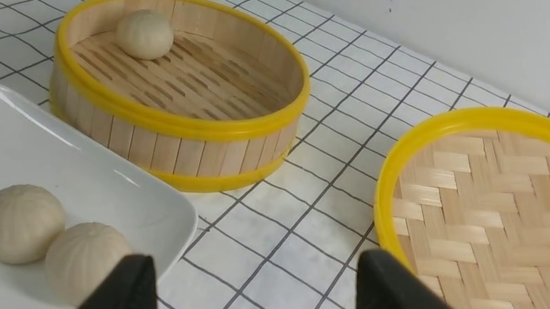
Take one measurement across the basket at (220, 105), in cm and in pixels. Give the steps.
Actual size ≈ 22.1 cm
Opposite edges: (62, 21), (291, 144)
Apparent size = √((291 - 62)² + (144 - 21)²) = 260 px
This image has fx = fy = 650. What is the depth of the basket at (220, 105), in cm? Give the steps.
Depth = focal length × actual size / apparent size = 650 × 22.1 / 260 = 55.3 cm
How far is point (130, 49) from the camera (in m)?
0.597
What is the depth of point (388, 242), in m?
0.455
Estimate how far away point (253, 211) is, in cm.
50.4
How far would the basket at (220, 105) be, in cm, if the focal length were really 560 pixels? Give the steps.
Depth = focal length × actual size / apparent size = 560 × 22.1 / 260 = 47.6 cm
